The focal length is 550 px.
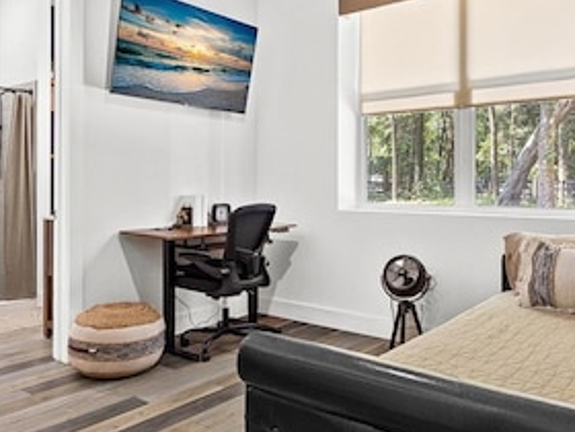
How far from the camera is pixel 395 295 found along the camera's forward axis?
3.48m

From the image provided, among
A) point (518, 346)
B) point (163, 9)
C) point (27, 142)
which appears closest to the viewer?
point (518, 346)

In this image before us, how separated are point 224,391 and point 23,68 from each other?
3.98m

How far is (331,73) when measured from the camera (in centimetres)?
416

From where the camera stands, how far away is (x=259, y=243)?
3.78 meters

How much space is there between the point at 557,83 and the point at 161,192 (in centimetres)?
277

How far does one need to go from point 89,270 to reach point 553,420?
326 centimetres

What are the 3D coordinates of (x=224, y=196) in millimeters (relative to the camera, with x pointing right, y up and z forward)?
(-505, 173, 4539)

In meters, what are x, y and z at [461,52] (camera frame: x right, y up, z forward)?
(1.17, 1.11, 3.60)

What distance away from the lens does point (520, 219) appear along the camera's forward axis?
3.29 meters

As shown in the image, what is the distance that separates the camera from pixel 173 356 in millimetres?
3682

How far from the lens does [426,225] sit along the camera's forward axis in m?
3.72

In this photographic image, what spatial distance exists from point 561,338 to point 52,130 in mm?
3594

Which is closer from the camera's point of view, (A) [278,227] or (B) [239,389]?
(B) [239,389]

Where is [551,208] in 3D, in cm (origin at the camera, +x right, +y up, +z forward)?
(164, 5, 334)

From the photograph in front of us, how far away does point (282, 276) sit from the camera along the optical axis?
4626 mm

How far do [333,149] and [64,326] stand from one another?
2215mm

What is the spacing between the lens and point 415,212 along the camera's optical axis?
3781 mm

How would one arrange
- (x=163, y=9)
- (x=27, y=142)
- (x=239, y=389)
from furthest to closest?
(x=27, y=142), (x=163, y=9), (x=239, y=389)

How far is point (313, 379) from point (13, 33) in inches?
213

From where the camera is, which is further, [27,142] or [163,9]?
[27,142]

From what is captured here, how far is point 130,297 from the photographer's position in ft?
12.8

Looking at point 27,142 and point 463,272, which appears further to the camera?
point 27,142
